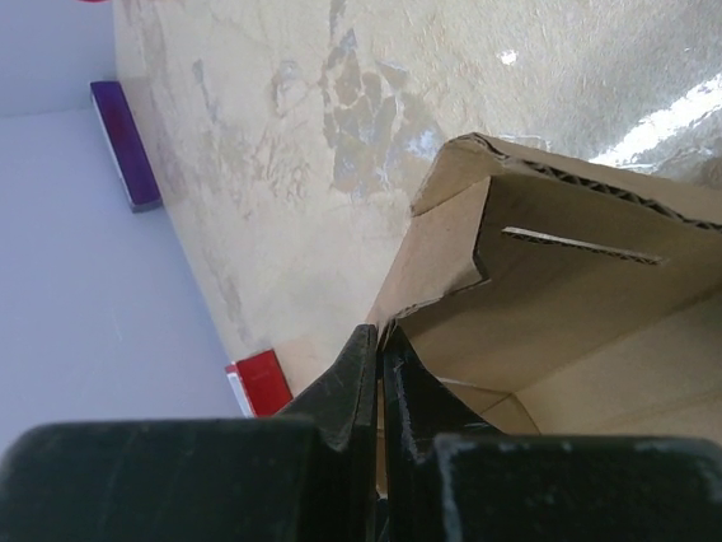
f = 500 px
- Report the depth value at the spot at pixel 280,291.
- About 44.8 cm.
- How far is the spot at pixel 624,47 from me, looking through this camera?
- About 13.9 cm.
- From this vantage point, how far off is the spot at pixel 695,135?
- About 13.0 cm.
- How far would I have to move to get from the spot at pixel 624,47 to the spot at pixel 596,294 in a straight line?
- About 7.1 cm.
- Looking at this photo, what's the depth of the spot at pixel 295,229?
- About 37.7 cm.
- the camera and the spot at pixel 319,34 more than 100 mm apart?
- Yep.
